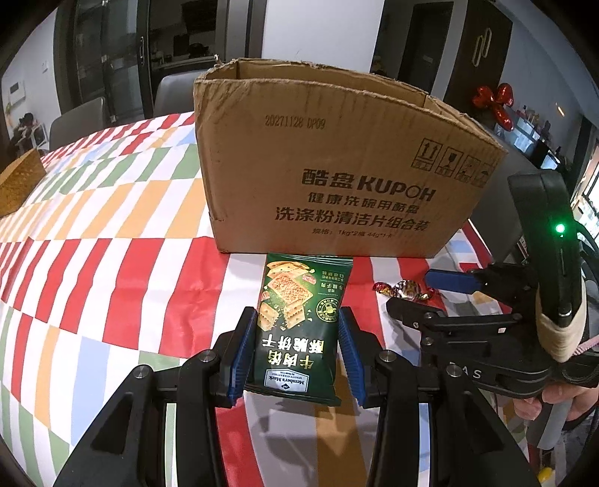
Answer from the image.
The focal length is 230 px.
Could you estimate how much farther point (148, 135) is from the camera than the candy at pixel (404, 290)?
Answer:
~7.6 inches
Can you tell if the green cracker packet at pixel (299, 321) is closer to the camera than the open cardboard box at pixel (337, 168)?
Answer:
yep
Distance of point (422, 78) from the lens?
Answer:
~72.6 inches
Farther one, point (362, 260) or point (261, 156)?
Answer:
point (362, 260)
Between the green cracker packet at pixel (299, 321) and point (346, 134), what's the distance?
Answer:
~4.1 inches
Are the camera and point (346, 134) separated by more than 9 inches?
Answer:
nope
